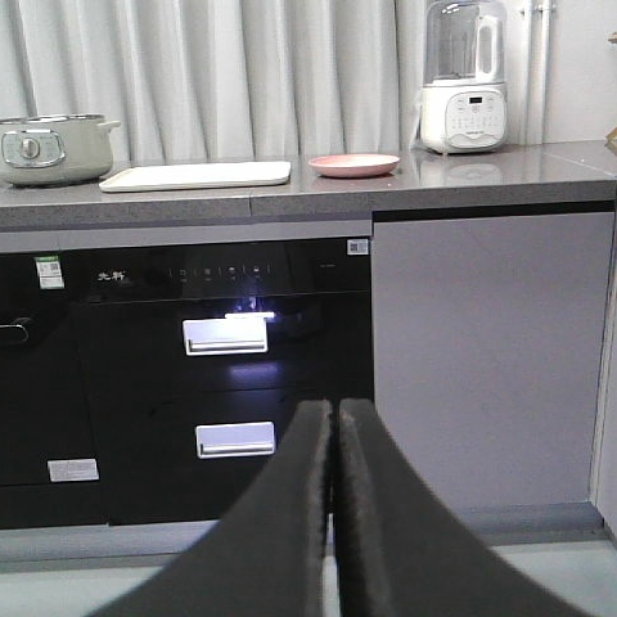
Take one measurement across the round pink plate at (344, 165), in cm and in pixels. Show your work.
Real size ≈ 18.7 cm
Endpoints: (310, 165), (396, 165)
Size in pixels = 396 - 310 = 86 px
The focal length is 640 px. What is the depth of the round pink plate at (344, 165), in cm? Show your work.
Distance = focal length * real size / size in pixels = 640 * 18.7 / 86 = 139.2 cm
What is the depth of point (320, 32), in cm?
166.2
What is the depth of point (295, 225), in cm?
119.5
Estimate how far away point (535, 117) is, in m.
1.732
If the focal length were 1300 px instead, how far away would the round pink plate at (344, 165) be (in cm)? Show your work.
Distance = focal length * real size / size in pixels = 1300 * 18.7 / 86 = 282.7 cm
